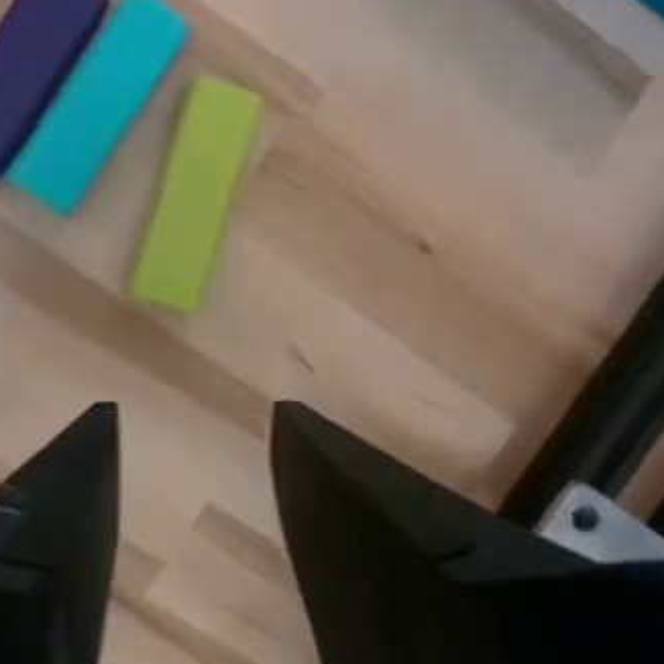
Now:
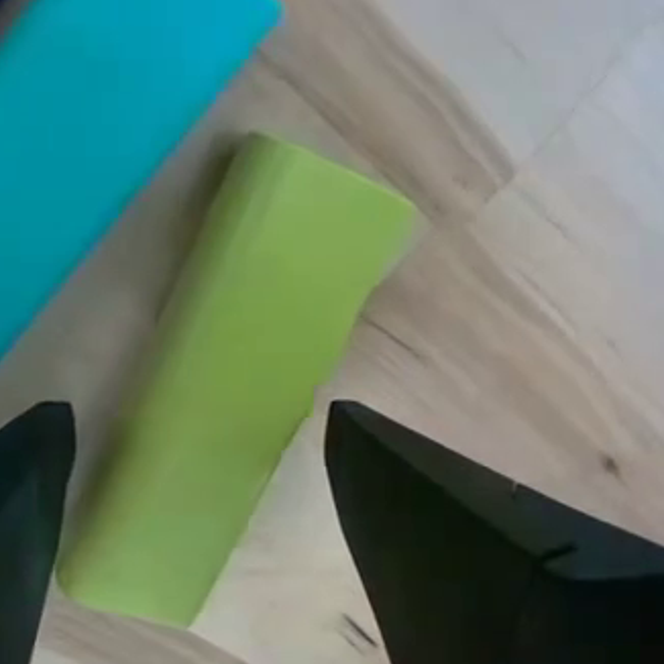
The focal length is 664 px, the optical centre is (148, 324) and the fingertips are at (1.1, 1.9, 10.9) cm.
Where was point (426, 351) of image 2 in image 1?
[304, 186]
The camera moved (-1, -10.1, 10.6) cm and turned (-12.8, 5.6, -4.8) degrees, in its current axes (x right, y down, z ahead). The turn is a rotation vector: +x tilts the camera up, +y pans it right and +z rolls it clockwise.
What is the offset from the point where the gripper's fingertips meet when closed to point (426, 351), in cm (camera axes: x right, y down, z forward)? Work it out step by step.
In image 1: (304, 186)
Lens distortion: small
Without the rotation = (304, 186) rotated by (12.8, -5.6, 4.8) degrees = (263, 37)
Parallax in y = 37 - 351 = -314 px
Pixels from centre = 37 - 324 = -287 px
Depth = (focal length · move down - pixels from centre · move ahead) / parallax = (664 · (-10.1) - (-287) · 10.6) / (-314) = (-6706.4 - (-3042.2)) / (-314) = -3664.2 / (-314) = 11.7 cm
Right of the camera = (x - centre x) · depth / focal length = (426 - 148) · 11.7 / 664 = 4.9 cm
Down from the camera = (y - centre y) · depth / focal length = (351 - 324) · 11.7 / 664 = 0.5 cm
Offset = (right, down, depth) - fingertips = (4.9, 0.5, 11.7) - (1.1, 1.9, 10.9) = (3.8, -1.4, 0.8) cm
If I closed now, would that point be between the fingertips? maybe
